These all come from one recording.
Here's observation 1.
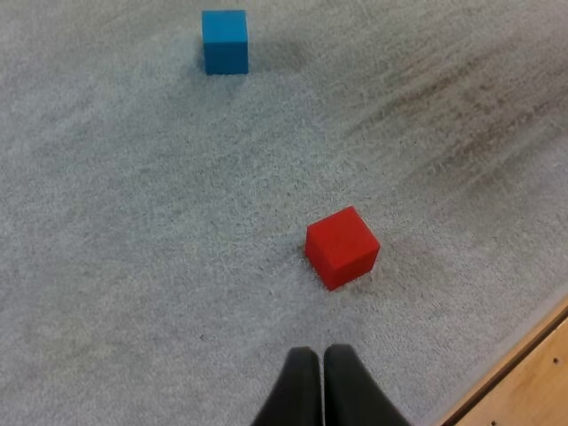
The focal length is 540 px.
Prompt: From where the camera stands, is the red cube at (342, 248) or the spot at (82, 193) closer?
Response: the red cube at (342, 248)

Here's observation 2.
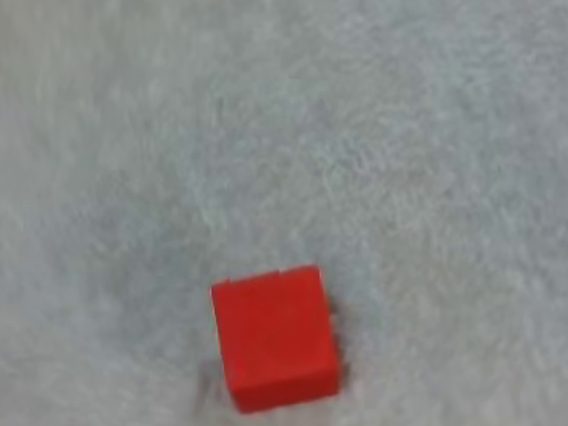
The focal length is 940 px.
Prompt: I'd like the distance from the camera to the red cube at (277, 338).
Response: 328 mm

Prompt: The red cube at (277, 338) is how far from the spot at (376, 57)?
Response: 152 mm

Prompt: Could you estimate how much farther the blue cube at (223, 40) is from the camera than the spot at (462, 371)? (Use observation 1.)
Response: 97 mm

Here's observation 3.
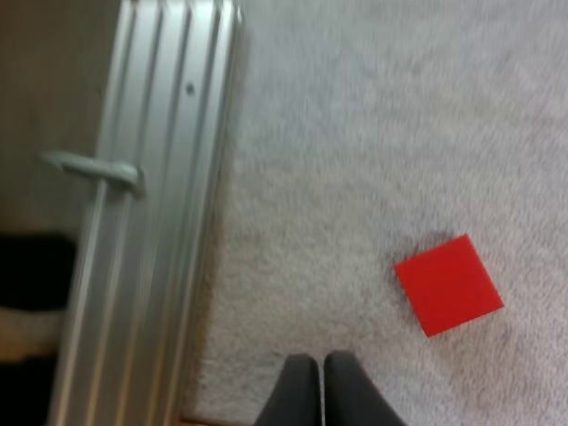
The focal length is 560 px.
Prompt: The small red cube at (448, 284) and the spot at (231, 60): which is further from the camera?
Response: the spot at (231, 60)

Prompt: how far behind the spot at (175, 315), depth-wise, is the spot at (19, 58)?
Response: 72 mm

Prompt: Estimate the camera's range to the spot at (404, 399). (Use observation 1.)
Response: 376 mm

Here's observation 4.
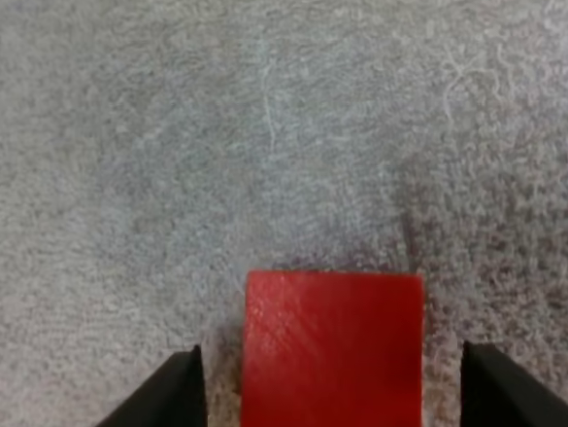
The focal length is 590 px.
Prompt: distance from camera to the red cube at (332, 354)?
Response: 130 mm

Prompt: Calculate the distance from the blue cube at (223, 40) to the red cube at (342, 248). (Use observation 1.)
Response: 227 mm

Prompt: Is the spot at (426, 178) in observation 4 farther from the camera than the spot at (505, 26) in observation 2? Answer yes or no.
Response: no

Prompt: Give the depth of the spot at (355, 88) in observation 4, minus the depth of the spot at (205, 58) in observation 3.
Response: -185 mm

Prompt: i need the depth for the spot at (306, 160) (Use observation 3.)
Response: 342 mm

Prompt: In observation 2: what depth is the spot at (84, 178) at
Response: 407 mm

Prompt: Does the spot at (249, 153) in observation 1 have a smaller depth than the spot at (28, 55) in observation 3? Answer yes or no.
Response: no

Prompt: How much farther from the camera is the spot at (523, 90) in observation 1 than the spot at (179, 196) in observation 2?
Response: 123 mm

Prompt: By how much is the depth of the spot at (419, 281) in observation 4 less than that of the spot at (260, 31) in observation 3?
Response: 235 mm

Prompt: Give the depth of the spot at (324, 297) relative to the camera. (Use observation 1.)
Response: 410 mm

